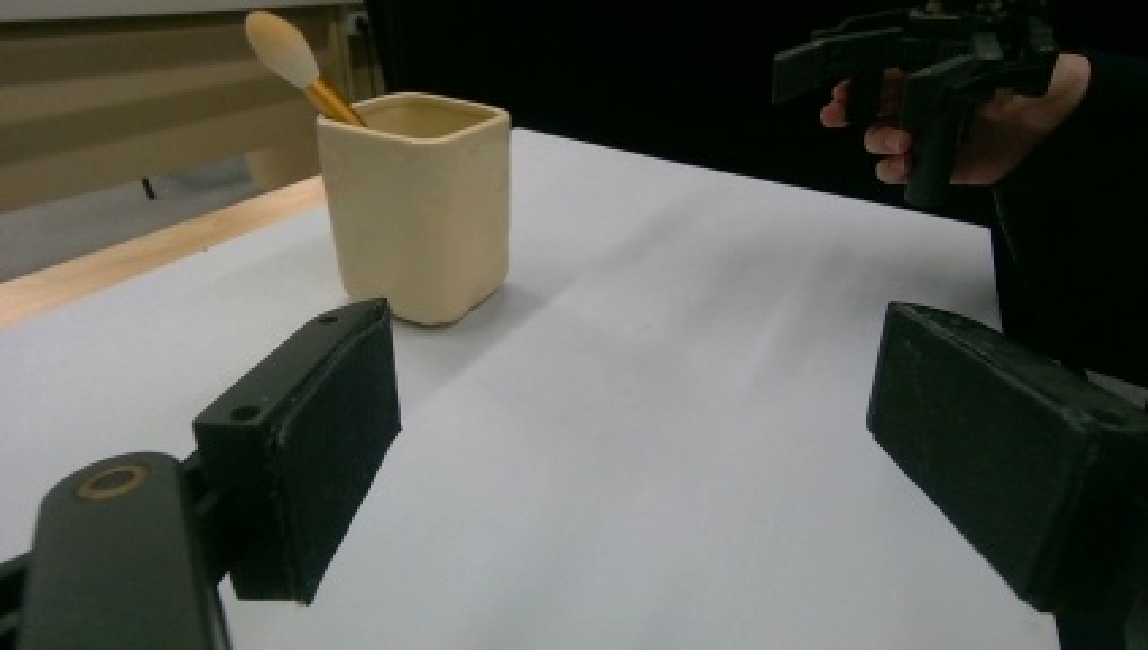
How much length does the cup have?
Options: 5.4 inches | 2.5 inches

5.4 inches

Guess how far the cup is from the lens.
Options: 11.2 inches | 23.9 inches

11.2 inches

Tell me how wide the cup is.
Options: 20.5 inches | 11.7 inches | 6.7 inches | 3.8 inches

3.8 inches

